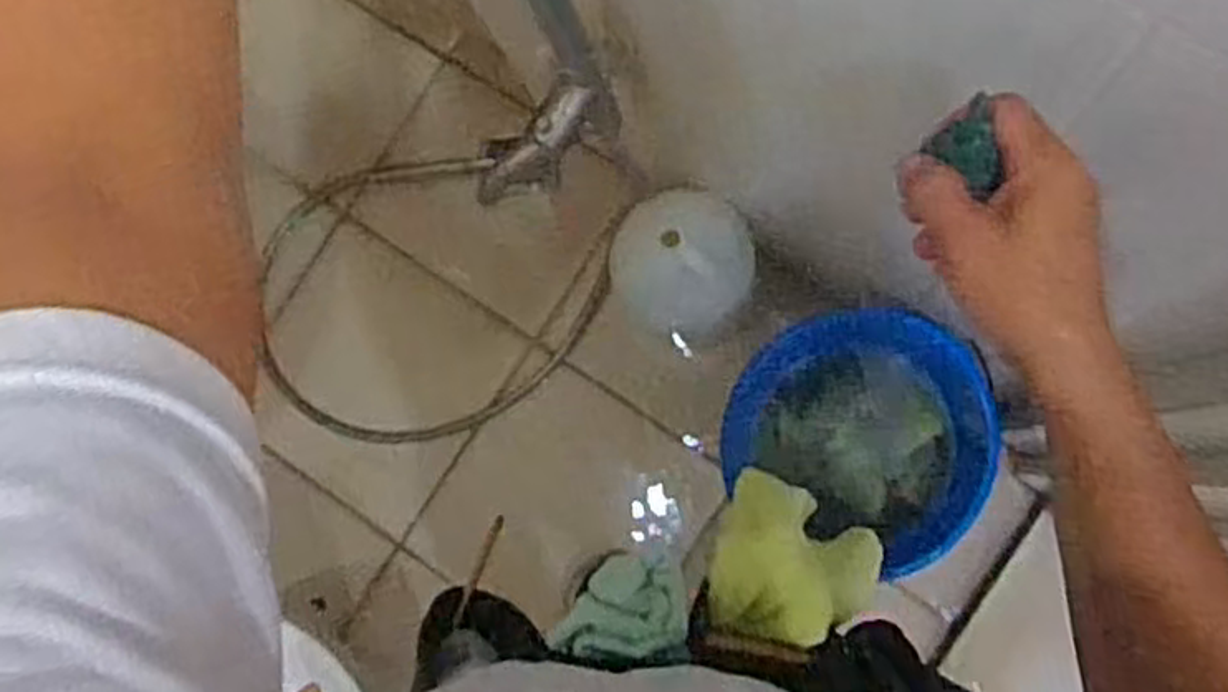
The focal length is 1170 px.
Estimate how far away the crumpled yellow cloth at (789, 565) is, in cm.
73.0
